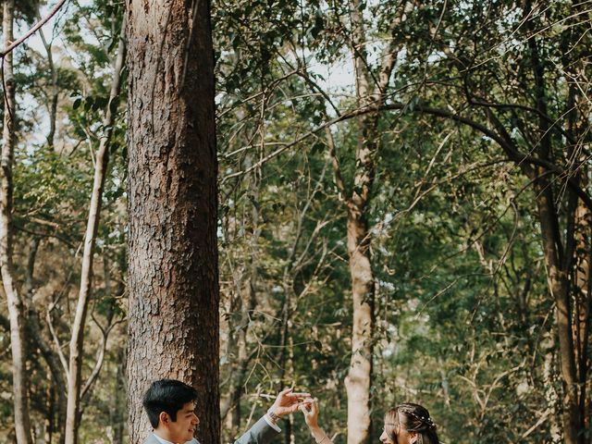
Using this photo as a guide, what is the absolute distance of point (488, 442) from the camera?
8.59 m

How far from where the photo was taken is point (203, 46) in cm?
372

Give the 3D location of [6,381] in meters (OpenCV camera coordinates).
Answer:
(-7.83, 4.31, 20.55)

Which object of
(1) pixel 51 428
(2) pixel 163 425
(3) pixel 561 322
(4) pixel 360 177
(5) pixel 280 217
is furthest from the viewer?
(1) pixel 51 428

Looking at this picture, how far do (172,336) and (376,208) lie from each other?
15.6ft

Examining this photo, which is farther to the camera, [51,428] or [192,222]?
[51,428]

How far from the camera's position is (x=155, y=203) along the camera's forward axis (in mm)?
3477

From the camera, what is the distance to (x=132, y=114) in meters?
3.65

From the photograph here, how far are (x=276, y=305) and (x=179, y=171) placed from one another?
15.2 m

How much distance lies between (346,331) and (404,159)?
11.0 m

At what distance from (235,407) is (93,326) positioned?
743cm

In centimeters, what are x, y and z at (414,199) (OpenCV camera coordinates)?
(120, -23, 768)

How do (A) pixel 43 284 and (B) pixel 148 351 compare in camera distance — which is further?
(A) pixel 43 284

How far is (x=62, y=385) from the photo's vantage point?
15.2 m

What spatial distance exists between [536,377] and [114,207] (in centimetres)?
922

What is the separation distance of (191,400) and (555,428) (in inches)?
303

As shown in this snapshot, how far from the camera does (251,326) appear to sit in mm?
7453

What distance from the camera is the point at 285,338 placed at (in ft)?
54.5

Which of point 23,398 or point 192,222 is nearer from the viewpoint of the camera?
point 192,222

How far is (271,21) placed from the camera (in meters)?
6.46

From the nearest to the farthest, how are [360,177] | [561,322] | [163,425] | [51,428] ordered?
[163,425] → [561,322] → [360,177] → [51,428]

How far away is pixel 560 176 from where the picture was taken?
5648mm

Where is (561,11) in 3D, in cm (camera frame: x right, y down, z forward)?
(235, -186, 672)
